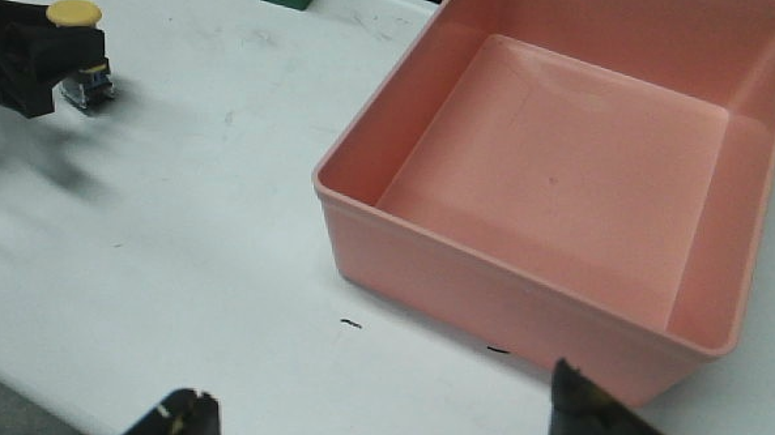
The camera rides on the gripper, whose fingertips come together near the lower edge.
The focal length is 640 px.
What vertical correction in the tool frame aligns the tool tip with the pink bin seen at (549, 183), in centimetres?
5.2 centimetres down.
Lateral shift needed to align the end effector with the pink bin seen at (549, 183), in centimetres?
13.4 centimetres right.
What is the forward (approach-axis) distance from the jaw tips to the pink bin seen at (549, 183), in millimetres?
About 387 millimetres.
